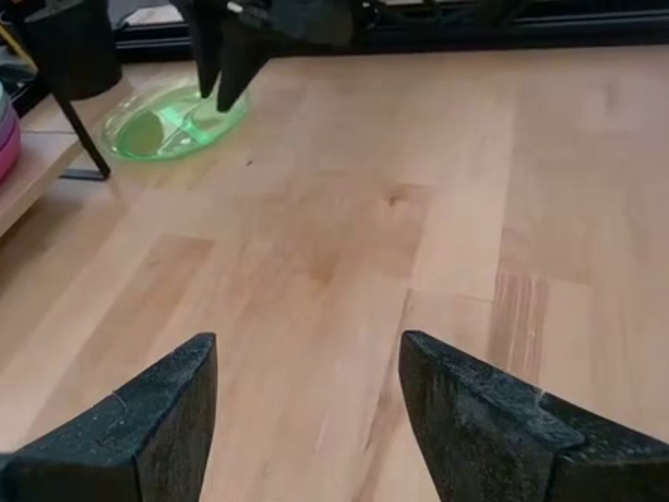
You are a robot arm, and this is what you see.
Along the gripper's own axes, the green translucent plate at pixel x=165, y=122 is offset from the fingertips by 0.111 m to the left, 0.033 m up and 0.415 m forward.
